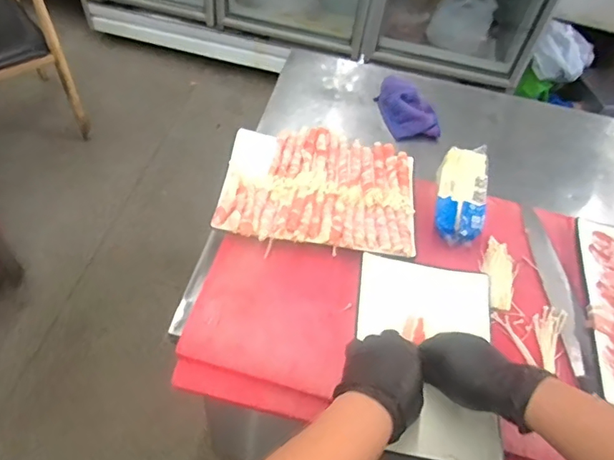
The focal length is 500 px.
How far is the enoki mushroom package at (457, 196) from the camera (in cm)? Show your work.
Opposite edges: (462, 148), (456, 245)
True span ≈ 14.9 cm
Apparent span = √((462 - 456)² + (245 - 148)²) = 97 px
Depth = focal length × true span / apparent span = 500 × 14.9 / 97 = 76.8 cm
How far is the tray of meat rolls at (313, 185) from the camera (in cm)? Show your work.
Opposite edges: (224, 179), (414, 203)
True span ≈ 29.3 cm
Apparent span = √((414 - 224)² + (203 - 179)²) = 192 px
Depth = focal length × true span / apparent span = 500 × 29.3 / 192 = 76.3 cm
